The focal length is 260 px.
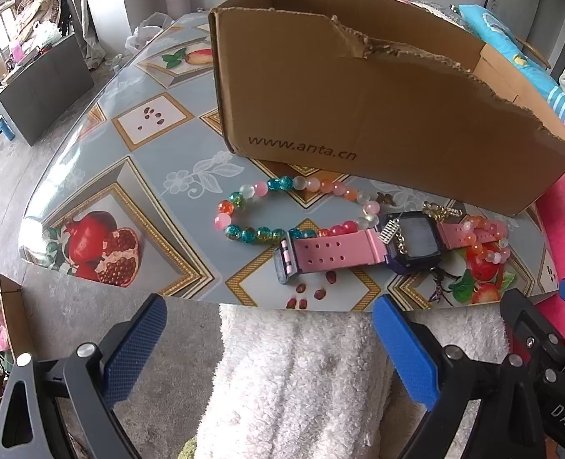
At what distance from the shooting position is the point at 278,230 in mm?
163

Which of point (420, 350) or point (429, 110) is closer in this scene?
point (420, 350)

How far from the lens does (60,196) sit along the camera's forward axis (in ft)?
0.536

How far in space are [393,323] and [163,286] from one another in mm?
129

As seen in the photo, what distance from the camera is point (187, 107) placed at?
0.733 ft

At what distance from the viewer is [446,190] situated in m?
0.205

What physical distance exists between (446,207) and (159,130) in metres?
0.268

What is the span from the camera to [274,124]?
0.533 ft

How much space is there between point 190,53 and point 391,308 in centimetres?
38.8

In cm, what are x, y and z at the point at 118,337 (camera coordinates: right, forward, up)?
(-5.7, 7.0, -3.8)

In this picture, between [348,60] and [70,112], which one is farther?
[70,112]

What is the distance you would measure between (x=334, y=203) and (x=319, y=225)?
2.3 cm

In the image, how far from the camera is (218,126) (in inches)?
8.32

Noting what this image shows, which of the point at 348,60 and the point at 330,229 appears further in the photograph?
the point at 330,229

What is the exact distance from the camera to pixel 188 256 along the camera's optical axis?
6.06 inches

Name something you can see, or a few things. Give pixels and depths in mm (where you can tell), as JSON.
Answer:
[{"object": "multicolour bead bracelet", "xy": [266, 209]}, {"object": "torn cardboard box", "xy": [371, 113], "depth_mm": 146}, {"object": "table", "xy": [133, 180], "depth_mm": 177}, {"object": "white fluffy garment", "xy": [296, 397]}, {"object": "pink-strapped watch", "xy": [354, 249], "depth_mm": 160}, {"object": "pink-orange bead bracelet", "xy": [487, 234]}]

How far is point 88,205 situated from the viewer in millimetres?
162

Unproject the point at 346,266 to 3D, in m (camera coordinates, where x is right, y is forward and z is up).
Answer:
(0.040, 0.156, -0.023)
